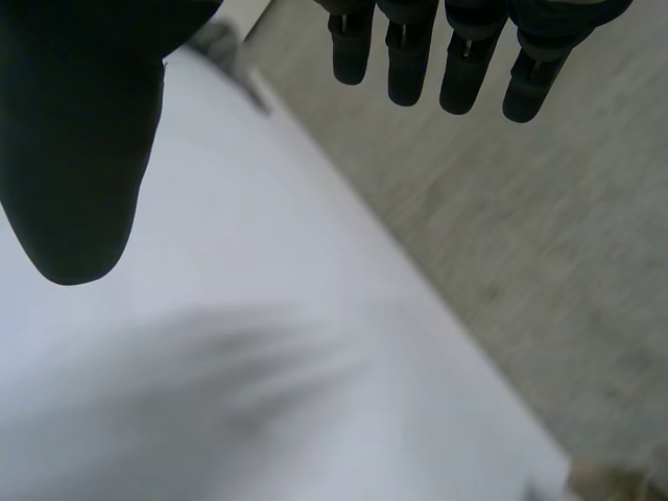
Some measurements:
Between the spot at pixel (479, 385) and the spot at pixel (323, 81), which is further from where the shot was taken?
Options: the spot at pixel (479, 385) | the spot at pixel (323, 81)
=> the spot at pixel (323, 81)
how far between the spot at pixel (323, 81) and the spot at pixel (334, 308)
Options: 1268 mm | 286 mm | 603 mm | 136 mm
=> 603 mm
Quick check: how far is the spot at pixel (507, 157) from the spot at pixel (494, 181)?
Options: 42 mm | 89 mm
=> 42 mm
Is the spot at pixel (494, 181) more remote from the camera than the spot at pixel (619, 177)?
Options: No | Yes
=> Yes
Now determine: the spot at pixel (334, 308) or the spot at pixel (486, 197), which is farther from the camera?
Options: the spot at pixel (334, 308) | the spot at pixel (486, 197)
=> the spot at pixel (486, 197)
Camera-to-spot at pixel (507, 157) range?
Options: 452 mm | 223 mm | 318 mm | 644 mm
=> 644 mm
